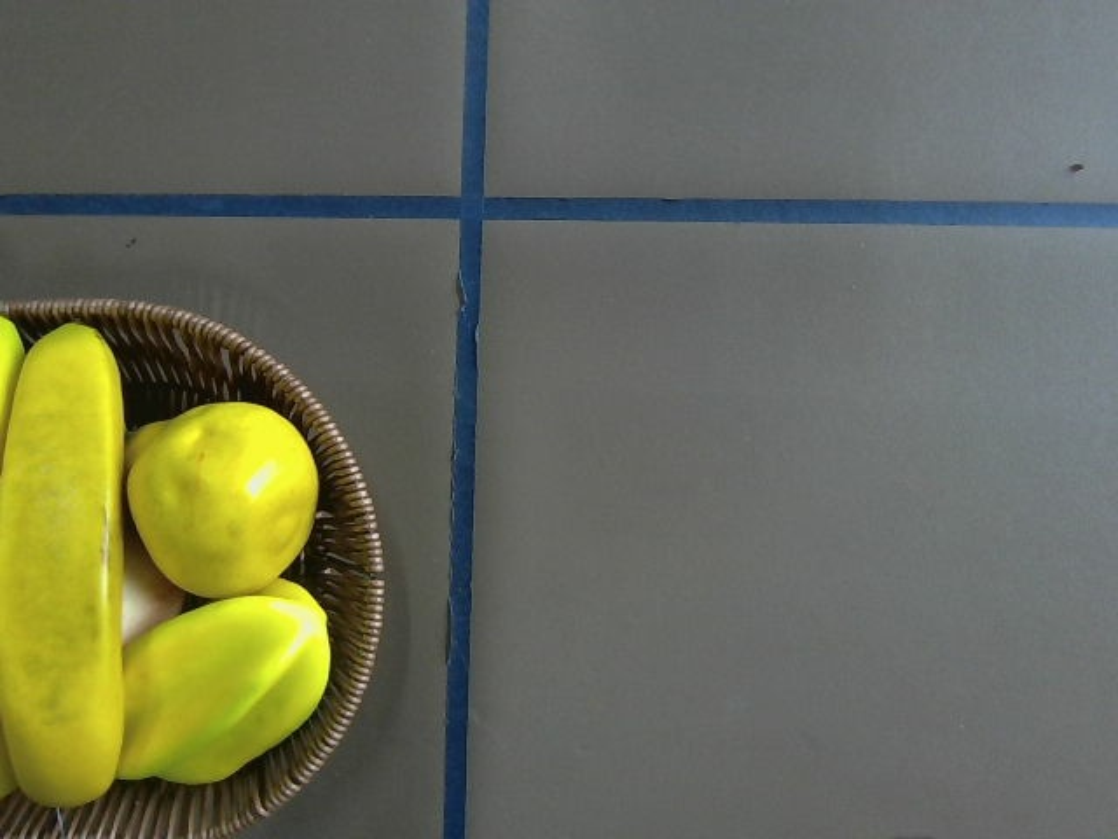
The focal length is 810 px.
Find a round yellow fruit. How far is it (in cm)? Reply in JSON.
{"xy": [222, 481], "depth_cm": 28.7}
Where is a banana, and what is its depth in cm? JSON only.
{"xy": [63, 453], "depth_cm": 28.6}
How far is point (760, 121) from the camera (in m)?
0.348
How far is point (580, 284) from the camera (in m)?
0.356
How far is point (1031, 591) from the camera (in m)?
0.345
